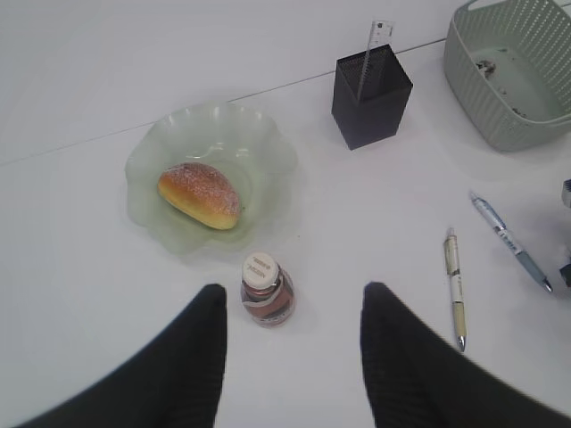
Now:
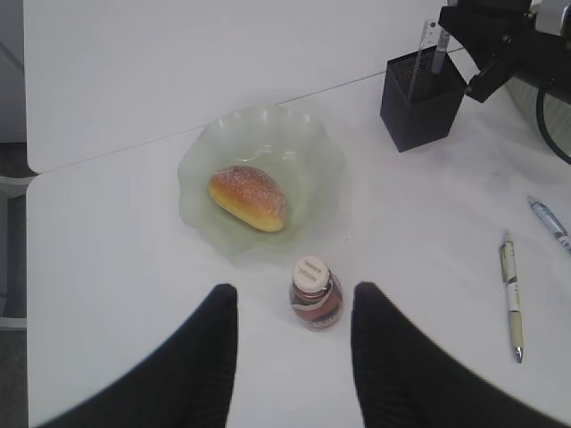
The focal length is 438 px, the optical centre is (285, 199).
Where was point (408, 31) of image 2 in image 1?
[358, 32]
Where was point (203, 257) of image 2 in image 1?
[153, 256]
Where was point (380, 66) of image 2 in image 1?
[331, 65]
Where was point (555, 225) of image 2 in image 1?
[495, 219]
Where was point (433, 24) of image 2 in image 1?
[380, 25]
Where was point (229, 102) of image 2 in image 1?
[180, 99]
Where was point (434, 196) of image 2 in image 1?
[382, 193]
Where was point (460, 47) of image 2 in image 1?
[407, 48]
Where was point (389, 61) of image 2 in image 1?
[338, 61]
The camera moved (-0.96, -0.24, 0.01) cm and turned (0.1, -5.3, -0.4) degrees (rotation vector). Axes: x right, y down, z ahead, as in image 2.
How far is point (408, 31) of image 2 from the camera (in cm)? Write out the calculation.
Match in image 1: (358, 32)
Lens distortion: small
Corrected for the turn = (358, 32) rotated by (-0.1, 5.3, 0.4) degrees = (402, 30)
Disparity in x = 402 - 408 = -6 px, too small to triangulate
Depth by eye ~ 70.0 cm
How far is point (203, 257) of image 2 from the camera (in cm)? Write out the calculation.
Match in image 1: (153, 256)
Lens distortion: small
Corrected for the turn = (153, 256) rotated by (-0.1, 5.3, 0.4) degrees = (196, 255)
Disparity in x = 196 - 203 = -7 px, too small to triangulate
Depth by eye ~ 58.1 cm
